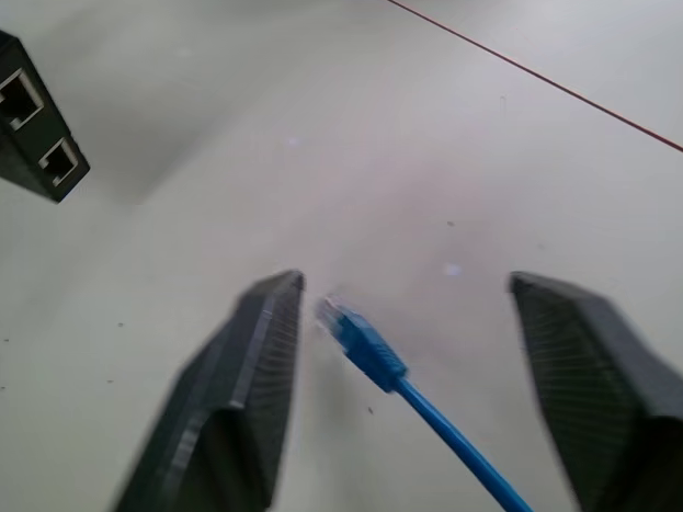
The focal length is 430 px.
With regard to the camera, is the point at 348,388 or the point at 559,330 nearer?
the point at 559,330

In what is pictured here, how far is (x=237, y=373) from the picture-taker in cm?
6.3

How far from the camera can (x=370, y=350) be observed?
123 mm

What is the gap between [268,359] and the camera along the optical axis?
0.231ft

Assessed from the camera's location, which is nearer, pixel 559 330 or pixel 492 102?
pixel 559 330

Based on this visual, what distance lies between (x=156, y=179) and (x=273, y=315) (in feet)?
0.468

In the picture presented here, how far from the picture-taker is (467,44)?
0.221 m

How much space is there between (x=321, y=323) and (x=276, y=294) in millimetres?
75

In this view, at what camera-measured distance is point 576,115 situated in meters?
0.195

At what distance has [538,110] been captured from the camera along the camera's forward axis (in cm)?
19.7

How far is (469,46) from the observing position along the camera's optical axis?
22.0 cm

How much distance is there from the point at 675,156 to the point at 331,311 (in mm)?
161

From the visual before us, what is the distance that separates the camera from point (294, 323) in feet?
0.293

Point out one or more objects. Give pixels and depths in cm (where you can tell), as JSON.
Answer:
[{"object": "tabletop", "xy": [212, 126], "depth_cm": 20.6}, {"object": "blue Ethernet cable", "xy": [402, 393]}]

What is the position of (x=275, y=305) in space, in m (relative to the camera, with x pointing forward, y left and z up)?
(0.078, 0.012, -0.009)

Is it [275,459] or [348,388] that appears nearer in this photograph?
[275,459]

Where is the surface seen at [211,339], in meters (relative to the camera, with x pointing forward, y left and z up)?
(0.073, 0.022, -0.014)

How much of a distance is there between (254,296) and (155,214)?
12.3 cm
